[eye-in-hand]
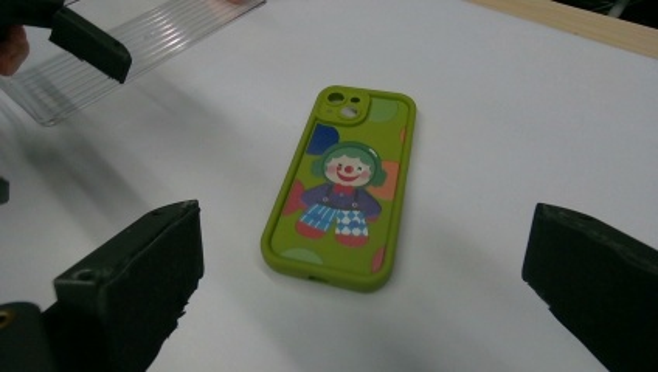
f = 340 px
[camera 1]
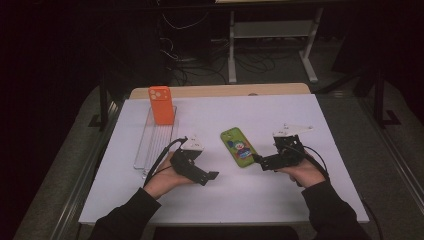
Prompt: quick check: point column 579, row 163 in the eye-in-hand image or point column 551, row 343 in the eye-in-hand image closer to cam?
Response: point column 551, row 343 in the eye-in-hand image

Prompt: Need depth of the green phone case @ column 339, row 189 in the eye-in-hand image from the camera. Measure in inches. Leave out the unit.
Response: 8.3

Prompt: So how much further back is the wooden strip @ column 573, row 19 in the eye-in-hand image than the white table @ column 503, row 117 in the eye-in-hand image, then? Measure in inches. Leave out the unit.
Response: 4.1

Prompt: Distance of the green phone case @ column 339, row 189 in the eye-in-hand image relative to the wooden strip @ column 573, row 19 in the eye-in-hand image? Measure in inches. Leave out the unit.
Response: 13.5

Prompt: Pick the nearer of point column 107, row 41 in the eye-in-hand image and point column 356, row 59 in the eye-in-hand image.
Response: point column 107, row 41 in the eye-in-hand image

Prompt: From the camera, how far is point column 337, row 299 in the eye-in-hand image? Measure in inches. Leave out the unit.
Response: 7.2

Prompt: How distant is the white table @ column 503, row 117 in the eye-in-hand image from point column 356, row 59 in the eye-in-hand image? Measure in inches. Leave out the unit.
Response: 5.3

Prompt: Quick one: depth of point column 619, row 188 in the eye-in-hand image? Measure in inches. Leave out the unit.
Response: 8.2

